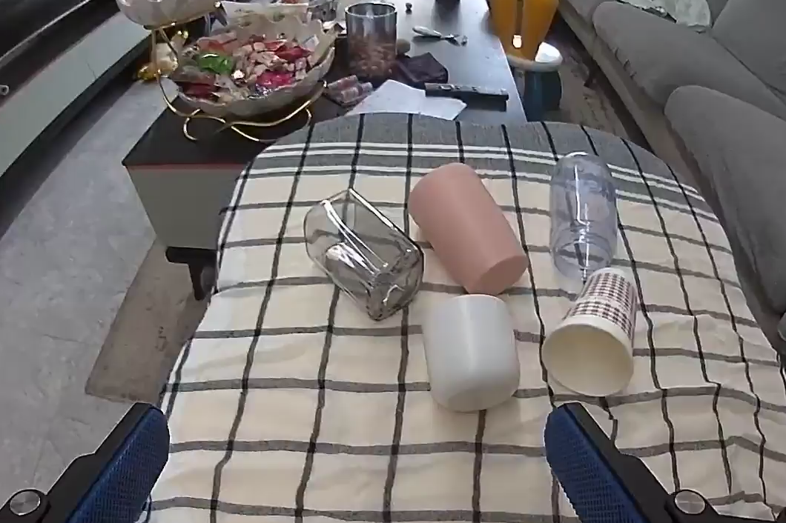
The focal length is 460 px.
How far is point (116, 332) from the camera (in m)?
0.97
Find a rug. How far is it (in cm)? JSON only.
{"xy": [158, 314], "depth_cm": 99.9}
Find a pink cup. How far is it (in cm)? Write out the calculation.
Location: (454, 211)
Edges: (430, 172), (504, 289)
Size in pixels = √((504 - 430)² + (289 - 172)²) = 138 px
Real size ≈ 12.0 cm
Depth = focal length × real size / size in pixels = 460 × 12.0 / 138 = 40.0 cm
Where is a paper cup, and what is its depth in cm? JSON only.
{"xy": [590, 348], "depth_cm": 30.0}
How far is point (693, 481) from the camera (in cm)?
26.4
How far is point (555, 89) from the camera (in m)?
1.43
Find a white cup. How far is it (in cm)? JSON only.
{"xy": [471, 351], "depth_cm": 29.7}
